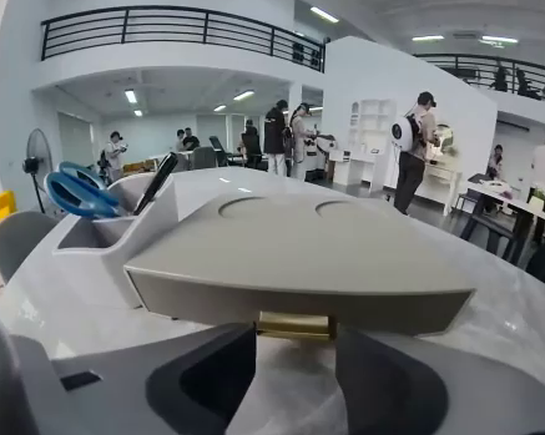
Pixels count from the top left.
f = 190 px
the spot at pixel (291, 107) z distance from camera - 4.1 m
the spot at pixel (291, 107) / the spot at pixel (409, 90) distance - 2.5 m
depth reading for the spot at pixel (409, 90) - 2.5 m
